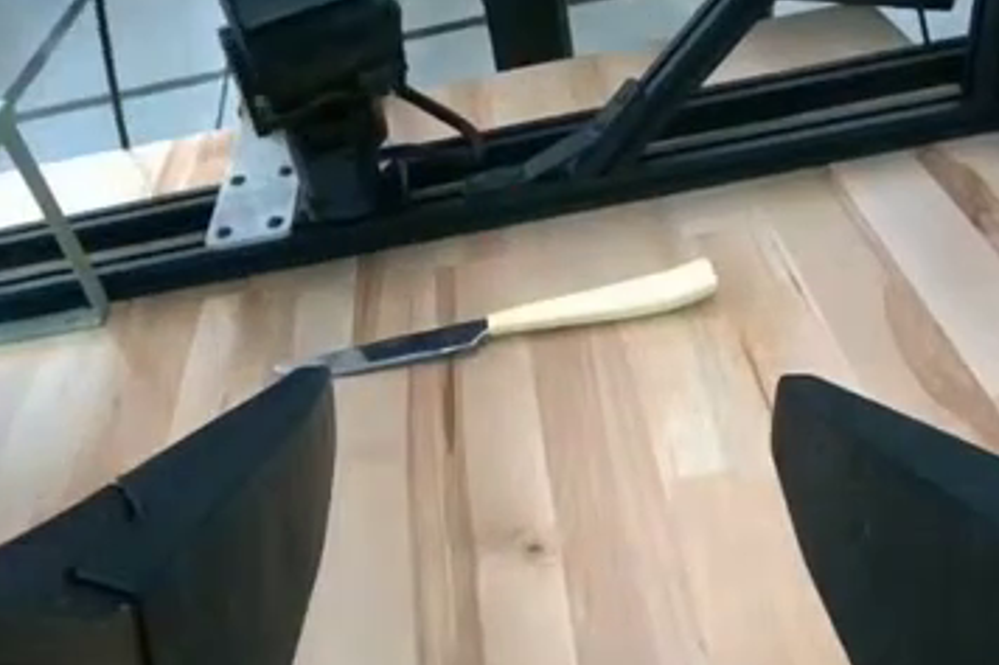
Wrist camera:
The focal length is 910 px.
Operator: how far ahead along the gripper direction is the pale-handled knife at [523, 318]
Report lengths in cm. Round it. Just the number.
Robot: 30
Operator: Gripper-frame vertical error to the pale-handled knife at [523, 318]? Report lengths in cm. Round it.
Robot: down 12
